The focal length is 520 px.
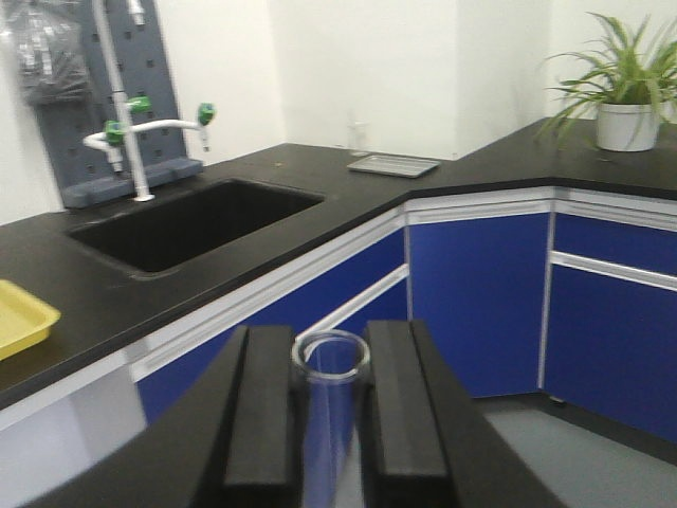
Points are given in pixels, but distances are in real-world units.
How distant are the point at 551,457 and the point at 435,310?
0.505 metres

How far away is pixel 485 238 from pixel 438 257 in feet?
0.424

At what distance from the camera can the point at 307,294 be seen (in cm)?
110.6

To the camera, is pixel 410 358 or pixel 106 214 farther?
pixel 106 214

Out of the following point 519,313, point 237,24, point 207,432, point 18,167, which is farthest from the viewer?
point 237,24

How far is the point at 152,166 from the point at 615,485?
1499 millimetres

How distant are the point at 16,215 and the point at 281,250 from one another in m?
0.755

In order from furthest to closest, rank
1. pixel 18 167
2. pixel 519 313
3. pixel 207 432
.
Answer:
pixel 519 313, pixel 18 167, pixel 207 432

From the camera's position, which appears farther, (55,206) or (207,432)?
(55,206)

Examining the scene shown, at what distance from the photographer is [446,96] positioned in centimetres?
145.2

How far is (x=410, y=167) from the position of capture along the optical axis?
1448 mm

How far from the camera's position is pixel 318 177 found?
1.473 metres

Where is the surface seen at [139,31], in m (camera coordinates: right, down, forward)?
(-0.512, -0.542, 1.431)

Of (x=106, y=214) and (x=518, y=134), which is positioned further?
(x=518, y=134)

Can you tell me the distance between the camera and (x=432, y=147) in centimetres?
153.8

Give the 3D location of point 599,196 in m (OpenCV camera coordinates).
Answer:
(0.648, -0.082, 1.258)

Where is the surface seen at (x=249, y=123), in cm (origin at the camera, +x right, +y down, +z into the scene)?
(-27.1, -37.2, 180.9)

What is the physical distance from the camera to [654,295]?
1254 millimetres

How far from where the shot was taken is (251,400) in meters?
0.094

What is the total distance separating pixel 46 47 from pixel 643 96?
148.6 cm

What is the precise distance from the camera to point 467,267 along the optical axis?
4.599 feet

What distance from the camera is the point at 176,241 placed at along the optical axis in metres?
1.417

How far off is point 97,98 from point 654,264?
141.8cm
